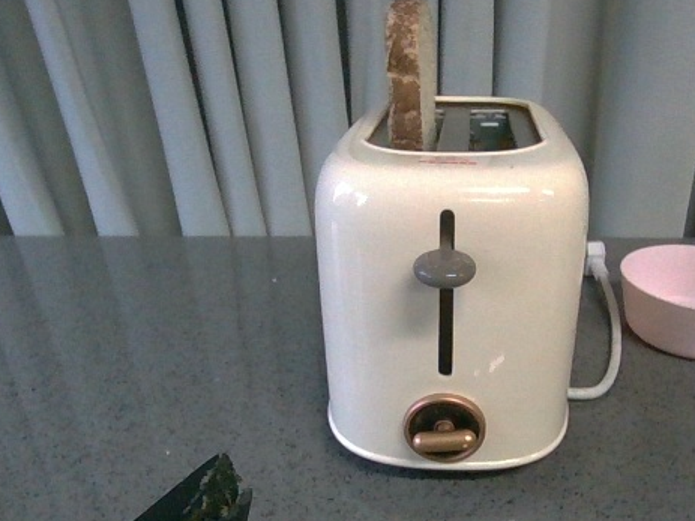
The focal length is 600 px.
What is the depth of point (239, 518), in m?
0.101
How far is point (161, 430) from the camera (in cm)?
35.4
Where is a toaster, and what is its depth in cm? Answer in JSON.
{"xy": [449, 246], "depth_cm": 24.6}
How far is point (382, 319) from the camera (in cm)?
26.7
